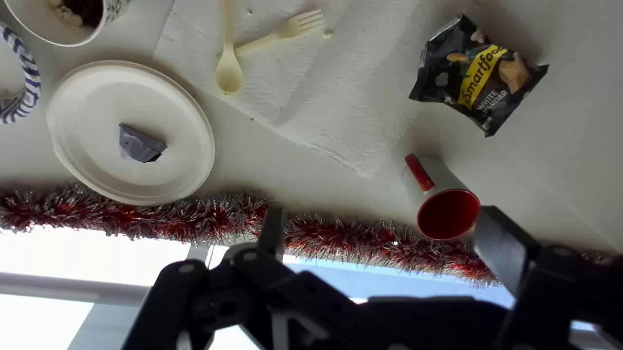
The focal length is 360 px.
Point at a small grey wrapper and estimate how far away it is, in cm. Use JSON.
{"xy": [140, 143], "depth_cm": 51.4}
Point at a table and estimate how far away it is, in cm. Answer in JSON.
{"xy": [576, 123], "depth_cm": 55.0}
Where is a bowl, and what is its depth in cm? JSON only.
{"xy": [26, 78], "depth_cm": 44.2}
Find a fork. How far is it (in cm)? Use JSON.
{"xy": [302, 25], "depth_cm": 45.6}
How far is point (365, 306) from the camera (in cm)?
8.7
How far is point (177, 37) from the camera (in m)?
0.458
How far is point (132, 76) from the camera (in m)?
0.467
